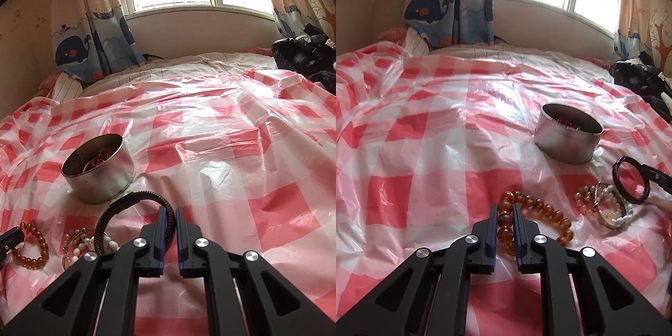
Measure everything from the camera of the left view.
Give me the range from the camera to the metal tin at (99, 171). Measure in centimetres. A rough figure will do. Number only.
17
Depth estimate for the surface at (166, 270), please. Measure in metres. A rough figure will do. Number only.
0.11
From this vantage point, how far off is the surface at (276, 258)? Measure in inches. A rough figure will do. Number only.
3
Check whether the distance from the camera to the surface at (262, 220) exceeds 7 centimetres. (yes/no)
yes
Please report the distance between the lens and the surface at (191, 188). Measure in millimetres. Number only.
160
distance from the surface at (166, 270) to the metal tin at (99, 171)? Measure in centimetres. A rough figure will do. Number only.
12
